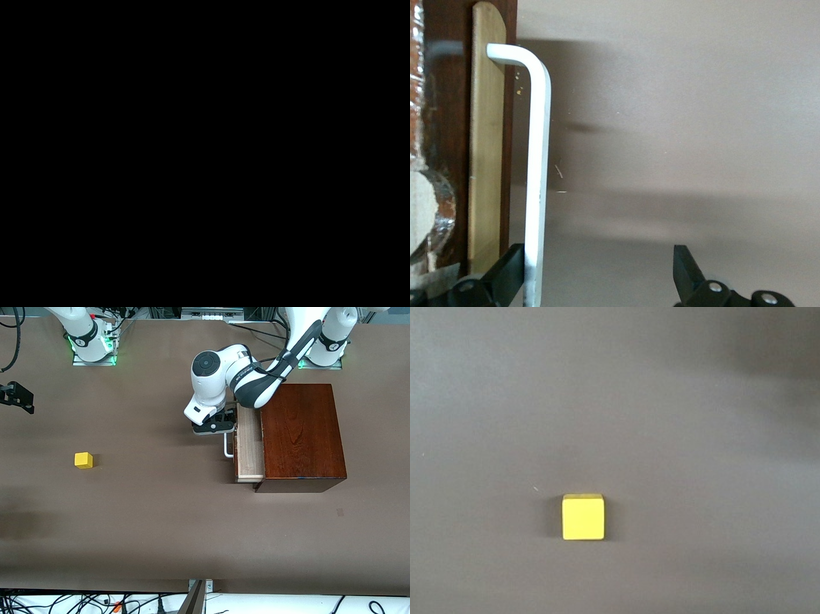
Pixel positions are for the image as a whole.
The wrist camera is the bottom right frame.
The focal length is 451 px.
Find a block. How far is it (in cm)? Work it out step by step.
Pixel: (583, 518)
Edge pixels: (583, 494), (583, 540)
Size in pixels = 540 - 494 = 46 px
Actual size ≈ 5.5 cm
Distance = focal length × actual size / size in pixels = 451 × 5.5 / 46 = 53.9 cm
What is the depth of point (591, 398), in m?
0.565
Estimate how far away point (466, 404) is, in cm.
56.5
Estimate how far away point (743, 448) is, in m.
0.576
